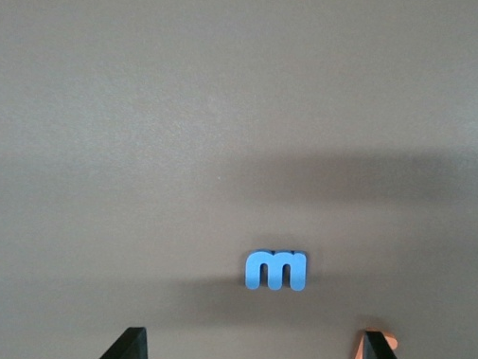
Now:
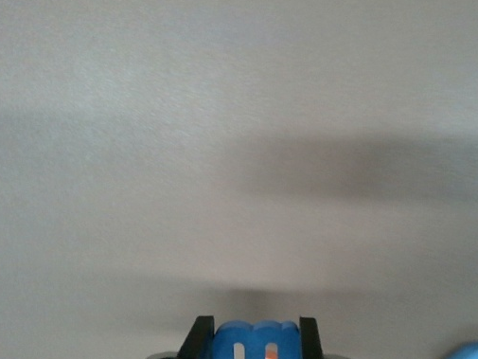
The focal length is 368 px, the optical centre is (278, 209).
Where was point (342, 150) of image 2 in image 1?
[425, 161]
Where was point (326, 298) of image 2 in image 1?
[418, 280]
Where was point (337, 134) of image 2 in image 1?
[420, 150]
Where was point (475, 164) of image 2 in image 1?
out of view
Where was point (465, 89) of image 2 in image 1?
out of view
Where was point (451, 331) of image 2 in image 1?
out of view
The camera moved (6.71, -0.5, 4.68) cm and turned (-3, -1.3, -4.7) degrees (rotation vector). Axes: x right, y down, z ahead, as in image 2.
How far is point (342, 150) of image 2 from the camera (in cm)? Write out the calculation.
In image 1: (425, 161)
Lens distortion: small
With the camera's turn undone = (425, 161) rotated by (3, 1.3, 4.7) degrees = (440, 154)
Disparity in x = 440 - 342 = 98 px
Pixels from centre = 440 - 278 = 162 px
Depth = (focal length * move right - pixels from centre * move ahead) / disparity = (368 * 6.71 - 162 * 4.68) / 98 = (2469.28 - 758.16) / 98 = 1711.12 / 98 = 17.5 cm
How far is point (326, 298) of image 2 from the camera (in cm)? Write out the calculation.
In image 1: (418, 280)
Lens distortion: small
With the camera's turn undone = (418, 280) rotated by (3, 1.3, 4.7) degrees = (421, 272)
Disparity in x = 421 - 326 = 95 px
Pixels from centre = 421 - 278 = 143 px
Depth = (focal length * move right - pixels from centre * move ahead) / disparity = (368 * 6.71 - 143 * 4.68) / 95 = (2469.28 - 669.24) / 95 = 1800.04 / 95 = 18.9 cm
